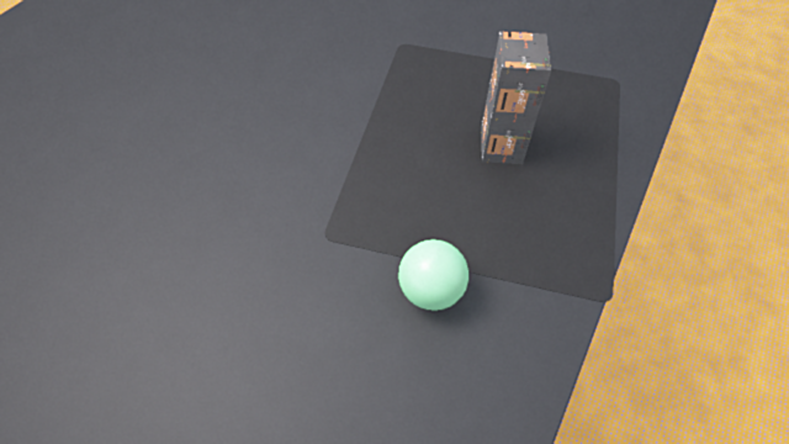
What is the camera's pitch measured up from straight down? 35°
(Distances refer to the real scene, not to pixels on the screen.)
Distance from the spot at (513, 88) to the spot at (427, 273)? 0.212 m
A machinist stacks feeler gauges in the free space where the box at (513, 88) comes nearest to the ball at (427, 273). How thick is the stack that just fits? 0.150 m
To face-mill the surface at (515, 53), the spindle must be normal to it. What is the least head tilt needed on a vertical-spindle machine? 0°
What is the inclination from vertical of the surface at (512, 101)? 0°
